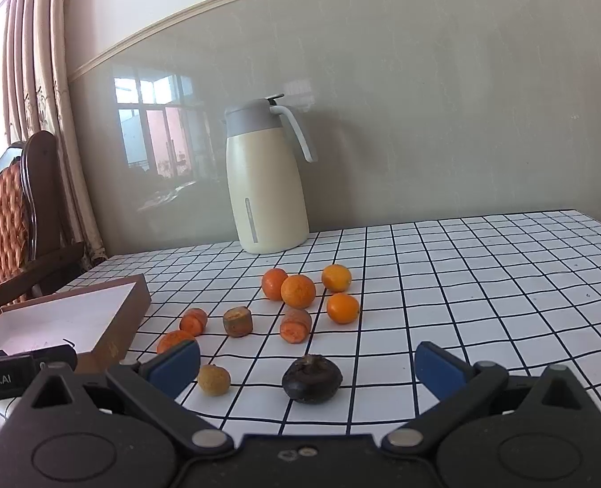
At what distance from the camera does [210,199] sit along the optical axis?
2.426ft

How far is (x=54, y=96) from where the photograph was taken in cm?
69.0

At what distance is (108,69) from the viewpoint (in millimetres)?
696

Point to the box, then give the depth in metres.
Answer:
[63, 319], 0.445 metres

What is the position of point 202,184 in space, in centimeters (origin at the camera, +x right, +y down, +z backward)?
(-22.5, -13.7, -73.4)

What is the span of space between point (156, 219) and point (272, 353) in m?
0.612

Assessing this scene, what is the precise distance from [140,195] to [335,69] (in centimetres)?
55.6

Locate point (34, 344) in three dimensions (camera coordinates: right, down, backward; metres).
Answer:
(-0.415, 0.146, -0.375)

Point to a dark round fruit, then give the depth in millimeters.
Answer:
(312, 379), 228 millimeters

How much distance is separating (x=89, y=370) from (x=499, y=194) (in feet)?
2.427

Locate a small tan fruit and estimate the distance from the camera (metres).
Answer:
[214,379], 0.251 metres

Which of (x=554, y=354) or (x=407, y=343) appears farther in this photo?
(x=407, y=343)

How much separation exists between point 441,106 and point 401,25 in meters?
0.187

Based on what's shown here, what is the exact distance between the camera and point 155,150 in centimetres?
73.4

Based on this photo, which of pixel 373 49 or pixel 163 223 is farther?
pixel 163 223

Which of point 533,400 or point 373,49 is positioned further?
point 373,49

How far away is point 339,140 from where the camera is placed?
2.112 ft

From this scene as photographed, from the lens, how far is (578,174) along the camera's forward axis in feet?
1.746

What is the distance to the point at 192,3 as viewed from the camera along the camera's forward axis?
0.616 m

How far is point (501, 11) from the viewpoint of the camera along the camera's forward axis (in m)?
0.473
